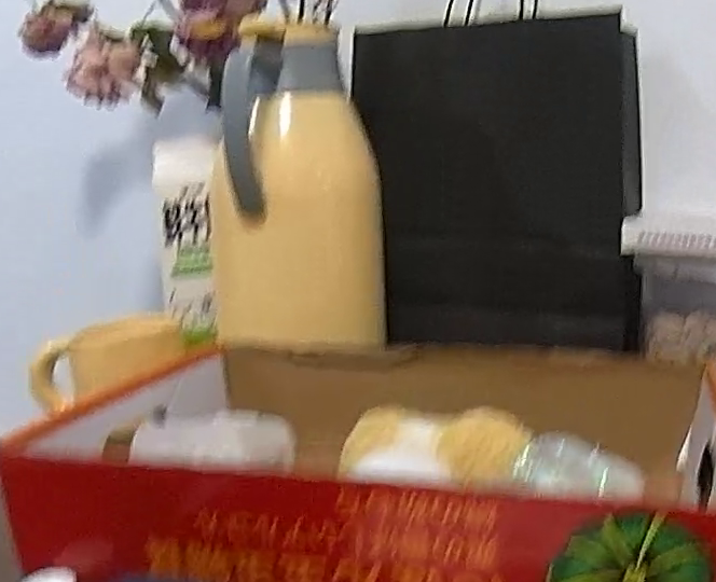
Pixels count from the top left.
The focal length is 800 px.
(1) Is the separation between the spot at pixel <569, 317> and the camera under 12 inches?
Solution: No
(2) What is the depth value of the spot at pixel <301, 483>?
Solution: 11.3 inches
(3) Which is closer to where the photo was taken from, the spot at pixel <55, 192> or the spot at pixel <653, 101>?
Solution: The spot at pixel <653, 101>
(4) The spot at pixel <696, 469> is less than 9 inches from camera, true?
Solution: No
(5) The spot at pixel <696, 469> from the spot at pixel <551, 30>, distance?
Solution: 15.6 inches
(6) What's the length of the vector from the spot at pixel <569, 317> to the spot at pixel <301, 483>?
Solution: 16.3 inches
